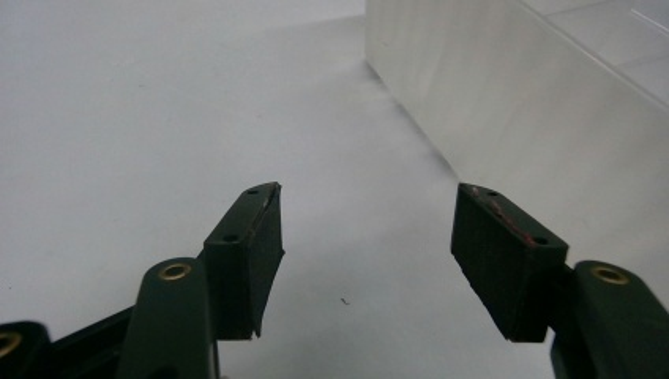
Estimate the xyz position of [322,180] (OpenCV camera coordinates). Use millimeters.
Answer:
(-7, -5, 185)

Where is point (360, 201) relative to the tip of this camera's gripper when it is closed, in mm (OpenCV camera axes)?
(4, -1, 65)

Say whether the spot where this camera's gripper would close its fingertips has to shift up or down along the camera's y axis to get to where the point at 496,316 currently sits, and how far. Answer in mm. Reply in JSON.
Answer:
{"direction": "down", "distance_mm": 23}

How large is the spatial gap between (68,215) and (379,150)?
16.4 centimetres

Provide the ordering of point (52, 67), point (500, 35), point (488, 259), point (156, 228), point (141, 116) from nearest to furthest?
point (488, 259) → point (500, 35) → point (156, 228) → point (141, 116) → point (52, 67)

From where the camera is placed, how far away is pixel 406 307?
14.9cm

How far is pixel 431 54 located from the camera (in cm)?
16.7

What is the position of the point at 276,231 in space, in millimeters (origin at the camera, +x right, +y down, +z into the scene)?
(-16, 12, 96)

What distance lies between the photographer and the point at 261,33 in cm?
26.0

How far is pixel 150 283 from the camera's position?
0.06 m

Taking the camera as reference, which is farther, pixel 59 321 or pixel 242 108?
pixel 242 108

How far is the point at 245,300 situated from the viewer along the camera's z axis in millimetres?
72

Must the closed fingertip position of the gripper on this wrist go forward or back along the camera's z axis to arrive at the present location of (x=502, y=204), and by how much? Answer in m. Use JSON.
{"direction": "back", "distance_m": 0.027}

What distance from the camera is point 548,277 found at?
0.229ft

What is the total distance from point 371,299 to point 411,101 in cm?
11.5

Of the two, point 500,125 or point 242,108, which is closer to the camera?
point 500,125

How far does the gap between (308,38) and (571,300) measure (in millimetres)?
246

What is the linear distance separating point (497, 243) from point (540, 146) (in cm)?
6.4

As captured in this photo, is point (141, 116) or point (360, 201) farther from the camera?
point (141, 116)

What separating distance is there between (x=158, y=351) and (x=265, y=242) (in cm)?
3.7

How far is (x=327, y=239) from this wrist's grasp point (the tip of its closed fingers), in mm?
56

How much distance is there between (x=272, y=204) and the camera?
91 mm

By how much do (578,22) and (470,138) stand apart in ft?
0.35

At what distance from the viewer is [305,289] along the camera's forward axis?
151 millimetres

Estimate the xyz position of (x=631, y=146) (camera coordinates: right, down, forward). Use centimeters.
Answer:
(8.2, -1.2, 9.4)

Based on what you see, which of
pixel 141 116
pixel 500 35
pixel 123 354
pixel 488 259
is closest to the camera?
pixel 123 354

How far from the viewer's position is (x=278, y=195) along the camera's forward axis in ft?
0.33
